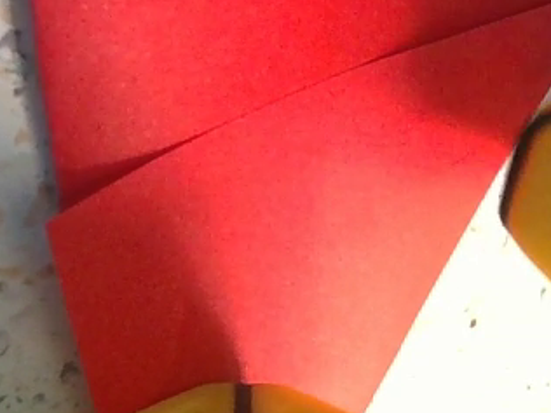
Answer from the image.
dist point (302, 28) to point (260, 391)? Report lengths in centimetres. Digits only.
4.5
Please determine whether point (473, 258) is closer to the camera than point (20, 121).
No.
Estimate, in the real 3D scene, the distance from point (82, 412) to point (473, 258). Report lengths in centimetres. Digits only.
7.2
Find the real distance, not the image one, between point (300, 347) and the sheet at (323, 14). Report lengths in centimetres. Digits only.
4.7
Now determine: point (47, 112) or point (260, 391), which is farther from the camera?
point (260, 391)
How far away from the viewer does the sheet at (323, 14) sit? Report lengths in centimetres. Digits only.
8.0
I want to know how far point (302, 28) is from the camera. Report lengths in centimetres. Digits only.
7.9
